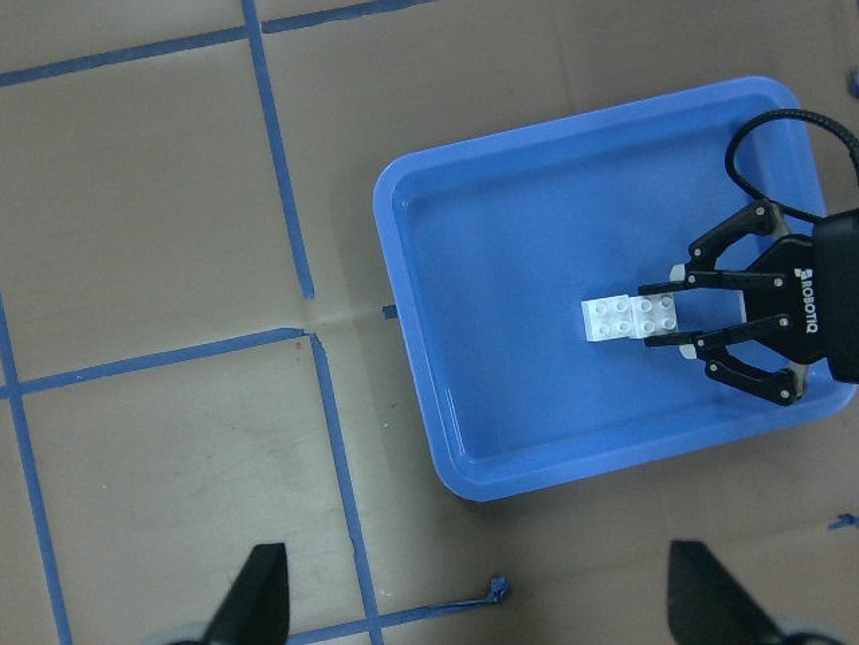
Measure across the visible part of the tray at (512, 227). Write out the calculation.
Physical size ~ 26.6 cm
Opposite edges: (576, 116), (655, 459)
Apparent size = sqrt((655 - 576)**2 + (459 - 116)**2) = 352 px
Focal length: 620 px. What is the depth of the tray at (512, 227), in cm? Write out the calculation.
Distance = focal length * physical size / apparent size = 620 * 26.6 / 352 = 46.9 cm
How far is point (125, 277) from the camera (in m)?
0.49
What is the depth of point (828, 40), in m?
0.50
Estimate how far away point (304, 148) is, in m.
0.49
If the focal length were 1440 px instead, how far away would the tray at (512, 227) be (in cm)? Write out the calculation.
Distance = focal length * physical size / apparent size = 1440 * 26.6 / 352 = 108.8 cm
